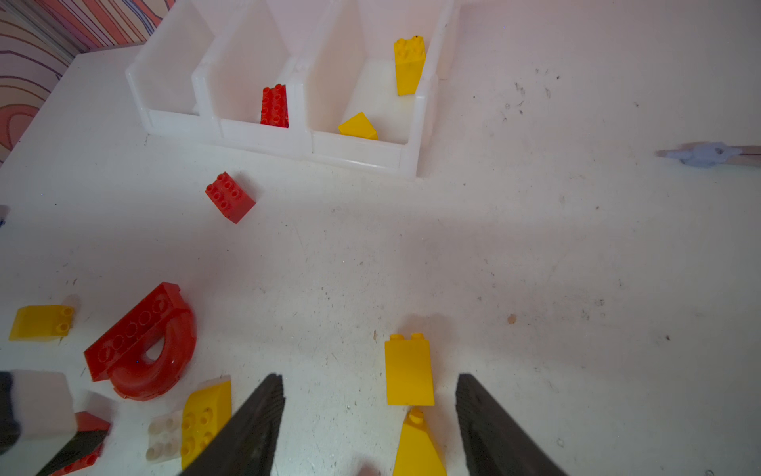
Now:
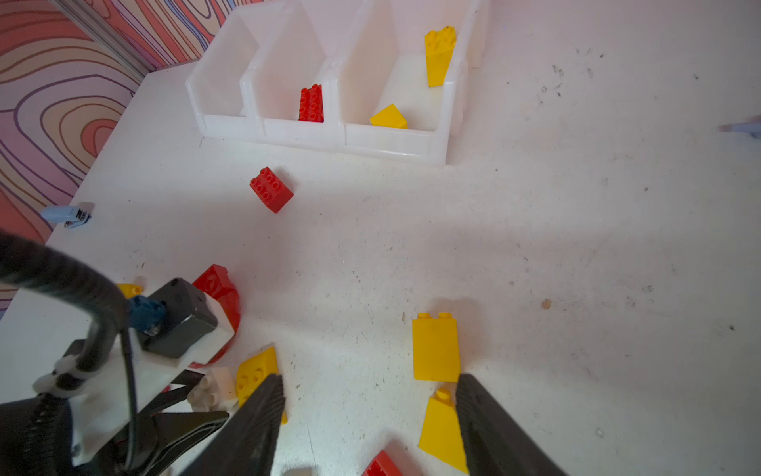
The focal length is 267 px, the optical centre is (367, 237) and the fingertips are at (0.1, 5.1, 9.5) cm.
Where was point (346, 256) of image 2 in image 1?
[314, 271]
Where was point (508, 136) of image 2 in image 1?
[475, 150]
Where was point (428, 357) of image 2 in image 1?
[400, 379]
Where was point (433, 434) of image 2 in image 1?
[408, 461]
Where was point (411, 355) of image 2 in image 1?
[383, 376]
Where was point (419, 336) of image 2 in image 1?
[391, 358]
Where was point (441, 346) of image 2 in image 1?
[414, 368]
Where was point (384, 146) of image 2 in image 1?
[353, 157]
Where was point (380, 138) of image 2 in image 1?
[349, 148]
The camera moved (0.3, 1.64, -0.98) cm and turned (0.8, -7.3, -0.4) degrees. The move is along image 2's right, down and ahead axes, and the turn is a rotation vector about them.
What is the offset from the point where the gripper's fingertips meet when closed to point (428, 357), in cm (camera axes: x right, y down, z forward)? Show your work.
In image 1: (400, 379)
Lens distortion: small
Corrected for the turn = (400, 379) rotated by (-0.8, 7.3, 0.4) degrees = (435, 388)
Shift in y = 388 − 357 = 31 px
Pixels from centre = 388 − 237 = 151 px
Depth = (focal length × move down − pixels from centre × move ahead) ÷ shift = (267 × 1.64 − 151 × (-0.98)) ÷ 31 = (437.88 − (-147.98)) ÷ 31 = 585.86 ÷ 31 = 18.9 cm
Right of the camera ≈ 4.3 cm
Down from the camera ≈ 7.9 cm
Offset = (right, down, depth) − fingertips = (4.3, 7.9, 18.9) − (0.1, 5.1, 9.5) = (4.2, 2.8, 9.4) cm
If I closed now, would that point be between the fingertips? no
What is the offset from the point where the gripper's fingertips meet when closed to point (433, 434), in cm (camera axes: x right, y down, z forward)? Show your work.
In image 1: (408, 461)
Lens distortion: small
Corrected for the turn = (408, 461) rotated by (-0.8, 7.3, 0.4) degrees = (443, 474)
Shift in y = 474 − 434 = 40 px
Pixels from centre = 474 − 237 = 237 px
Depth = (focal length × move down − pixels from centre × move ahead) ÷ shift = (267 × 1.64 − 237 × (-0.98)) ÷ 40 = (437.88 − (-232.26)) ÷ 40 = 670.14 ÷ 40 = 16.8 cm
Right of the camera ≈ 4.2 cm
Down from the camera ≈ 11.6 cm
Offset = (right, down, depth) − fingertips = (4.2, 11.6, 16.8) − (0.1, 5.1, 9.5) = (4.1, 6.5, 7.3) cm
If I closed now, would that point be between the fingertips? no
